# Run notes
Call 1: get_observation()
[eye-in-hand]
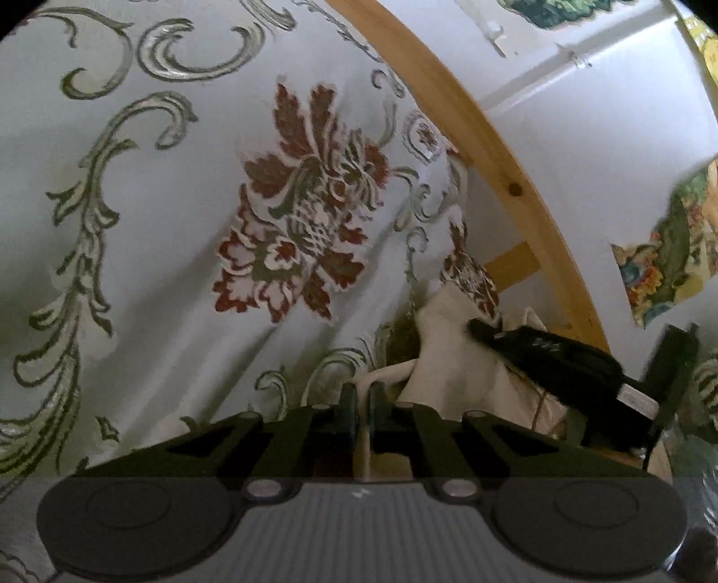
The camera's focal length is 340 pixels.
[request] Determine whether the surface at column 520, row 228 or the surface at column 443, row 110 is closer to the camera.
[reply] Between the surface at column 520, row 228 and the surface at column 443, row 110, the lens is nearest to the surface at column 443, row 110.
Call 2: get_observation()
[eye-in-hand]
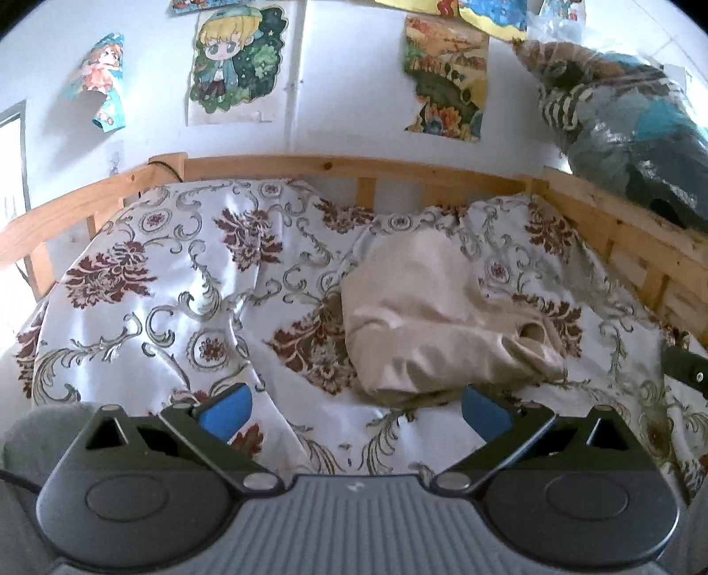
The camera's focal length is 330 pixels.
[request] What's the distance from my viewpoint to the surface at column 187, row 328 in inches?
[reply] From the lens, the surface at column 187, row 328 is about 15.3 inches away.
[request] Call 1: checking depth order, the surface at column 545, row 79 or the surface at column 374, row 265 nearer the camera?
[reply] Between the surface at column 545, row 79 and the surface at column 374, row 265, the one closer to the camera is the surface at column 374, row 265.
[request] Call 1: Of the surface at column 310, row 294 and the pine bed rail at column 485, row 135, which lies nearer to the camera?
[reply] The nearer to the camera, of the surface at column 310, row 294 and the pine bed rail at column 485, row 135, is the surface at column 310, row 294.
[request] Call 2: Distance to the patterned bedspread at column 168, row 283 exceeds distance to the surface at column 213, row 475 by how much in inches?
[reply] The patterned bedspread at column 168, row 283 sits deeper in the scene than the surface at column 213, row 475, by 14.2 inches.
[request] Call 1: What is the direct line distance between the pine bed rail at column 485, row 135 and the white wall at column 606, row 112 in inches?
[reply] The pine bed rail at column 485, row 135 and the white wall at column 606, row 112 sit about 9.2 inches from each other.
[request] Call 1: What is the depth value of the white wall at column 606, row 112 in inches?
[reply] The depth of the white wall at column 606, row 112 is 13.4 inches.
